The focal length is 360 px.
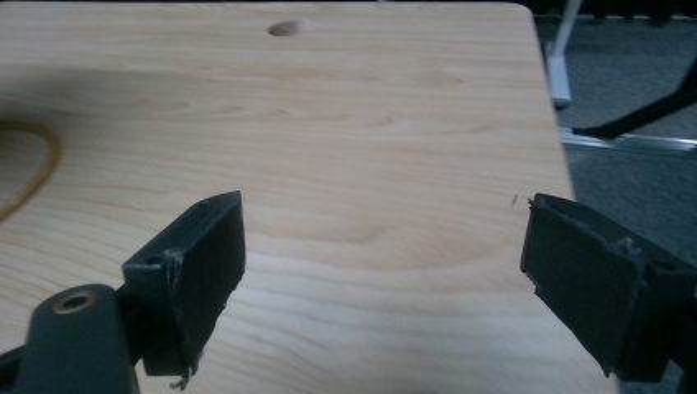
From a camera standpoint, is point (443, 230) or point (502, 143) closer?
point (443, 230)

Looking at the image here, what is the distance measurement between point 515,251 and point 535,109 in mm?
129

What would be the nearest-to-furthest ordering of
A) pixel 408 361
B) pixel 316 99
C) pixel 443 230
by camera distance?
pixel 408 361, pixel 443 230, pixel 316 99

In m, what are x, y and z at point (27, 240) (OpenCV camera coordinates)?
(-0.180, 0.025, 0.199)

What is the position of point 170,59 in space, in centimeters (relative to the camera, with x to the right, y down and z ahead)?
(-18.2, -14.0, 36.3)

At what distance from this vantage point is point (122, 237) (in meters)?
0.195

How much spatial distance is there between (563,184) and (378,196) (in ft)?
0.333

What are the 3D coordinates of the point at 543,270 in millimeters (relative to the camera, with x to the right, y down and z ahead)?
(48, 18, 88)

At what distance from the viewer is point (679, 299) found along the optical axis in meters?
0.061

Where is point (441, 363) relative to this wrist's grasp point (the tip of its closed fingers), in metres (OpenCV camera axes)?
(0.027, 0.057, 0.023)

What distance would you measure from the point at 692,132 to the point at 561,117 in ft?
1.141

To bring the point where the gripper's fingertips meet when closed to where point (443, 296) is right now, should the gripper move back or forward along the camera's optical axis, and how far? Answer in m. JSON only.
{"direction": "forward", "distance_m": 0.043}

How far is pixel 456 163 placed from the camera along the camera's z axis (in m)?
0.215

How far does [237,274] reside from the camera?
3.57 inches

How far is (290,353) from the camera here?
14.3cm

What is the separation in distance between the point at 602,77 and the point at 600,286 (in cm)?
167.4

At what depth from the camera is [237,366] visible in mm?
141

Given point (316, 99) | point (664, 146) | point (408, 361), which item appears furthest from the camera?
point (664, 146)

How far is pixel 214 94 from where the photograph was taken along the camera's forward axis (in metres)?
0.302

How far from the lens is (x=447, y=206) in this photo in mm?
192

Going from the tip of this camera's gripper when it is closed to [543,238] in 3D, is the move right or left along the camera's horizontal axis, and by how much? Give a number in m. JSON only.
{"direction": "right", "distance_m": 0.039}

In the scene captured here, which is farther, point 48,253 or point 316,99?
point 316,99

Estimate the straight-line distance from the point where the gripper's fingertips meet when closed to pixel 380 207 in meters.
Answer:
0.083

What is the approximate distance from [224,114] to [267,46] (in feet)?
0.411

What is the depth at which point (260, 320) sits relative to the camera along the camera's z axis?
15.4 centimetres

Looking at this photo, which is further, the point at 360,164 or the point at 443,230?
the point at 360,164

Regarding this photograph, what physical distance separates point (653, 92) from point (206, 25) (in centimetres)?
154.6
